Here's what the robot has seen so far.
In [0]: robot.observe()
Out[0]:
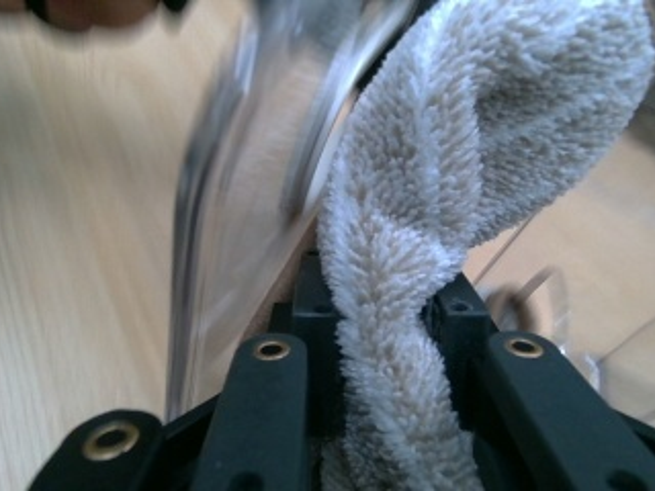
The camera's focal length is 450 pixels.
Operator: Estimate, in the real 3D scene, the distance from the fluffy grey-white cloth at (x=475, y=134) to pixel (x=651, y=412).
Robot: 22.3 centimeters
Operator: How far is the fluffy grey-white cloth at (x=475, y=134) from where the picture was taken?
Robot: 7.6 centimeters
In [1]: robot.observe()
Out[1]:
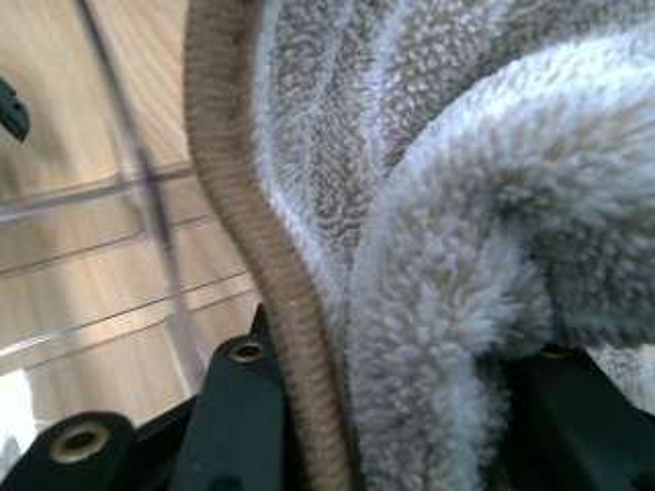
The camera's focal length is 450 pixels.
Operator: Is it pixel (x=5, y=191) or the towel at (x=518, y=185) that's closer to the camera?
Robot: the towel at (x=518, y=185)
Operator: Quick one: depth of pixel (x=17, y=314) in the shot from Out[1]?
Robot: 19.5 centimeters
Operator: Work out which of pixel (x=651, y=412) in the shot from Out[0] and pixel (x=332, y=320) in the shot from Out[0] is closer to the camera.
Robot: pixel (x=332, y=320) in the shot from Out[0]
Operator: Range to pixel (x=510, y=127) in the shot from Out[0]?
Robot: 8.3 centimeters
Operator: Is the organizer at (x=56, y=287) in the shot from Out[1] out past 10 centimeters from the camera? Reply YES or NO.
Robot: YES
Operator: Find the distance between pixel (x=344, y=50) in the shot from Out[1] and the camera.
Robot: 7.1 centimeters
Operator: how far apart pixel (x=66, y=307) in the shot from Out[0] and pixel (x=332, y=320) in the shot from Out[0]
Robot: 13.7 centimeters
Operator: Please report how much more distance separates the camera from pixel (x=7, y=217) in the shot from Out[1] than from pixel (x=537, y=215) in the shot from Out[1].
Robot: 17.0 centimeters
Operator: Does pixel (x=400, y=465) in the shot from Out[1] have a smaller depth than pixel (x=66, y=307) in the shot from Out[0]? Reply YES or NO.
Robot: YES
